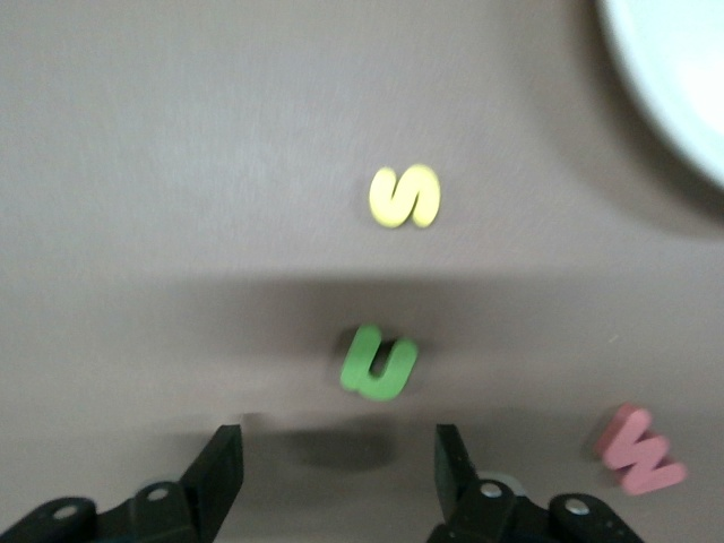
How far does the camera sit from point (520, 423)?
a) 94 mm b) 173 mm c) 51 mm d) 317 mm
b) 173 mm
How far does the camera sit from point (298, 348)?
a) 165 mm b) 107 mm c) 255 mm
a) 165 mm
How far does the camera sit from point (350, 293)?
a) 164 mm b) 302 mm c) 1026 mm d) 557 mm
a) 164 mm
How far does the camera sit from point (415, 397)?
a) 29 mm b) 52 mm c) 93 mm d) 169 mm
d) 169 mm
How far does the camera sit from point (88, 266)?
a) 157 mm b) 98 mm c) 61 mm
a) 157 mm
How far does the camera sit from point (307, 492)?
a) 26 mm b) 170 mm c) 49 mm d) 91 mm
b) 170 mm
